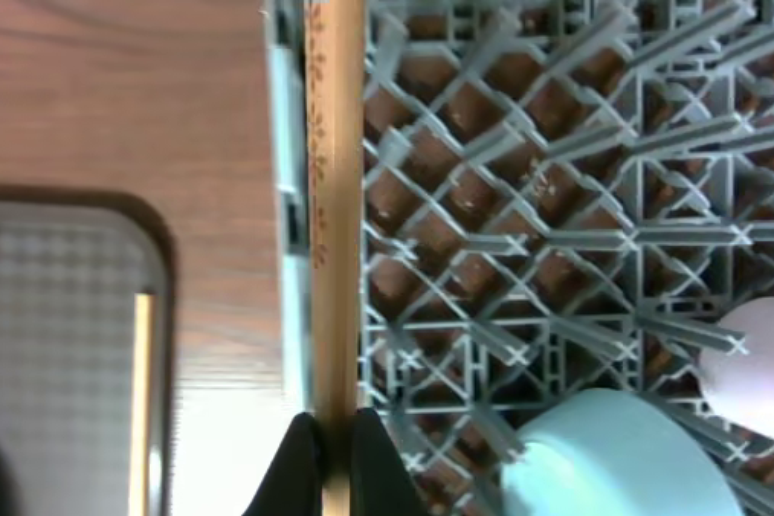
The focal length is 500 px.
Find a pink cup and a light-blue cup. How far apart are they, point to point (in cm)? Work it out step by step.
Pink cup: at (757, 359), depth ≈ 24.8 cm
Light-blue cup: at (612, 464), depth ≈ 21.6 cm
Difference in the image plane ≈ 10.1 cm
Depth difference = 24.8 - 21.6 = 3.2 cm
Distance = √(difference in the image plane² + depth difference²) = √(10.1² + 3.2²) = 10.6 cm
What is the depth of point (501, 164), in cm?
31.5
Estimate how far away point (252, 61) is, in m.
0.324
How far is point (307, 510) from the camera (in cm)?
6.0
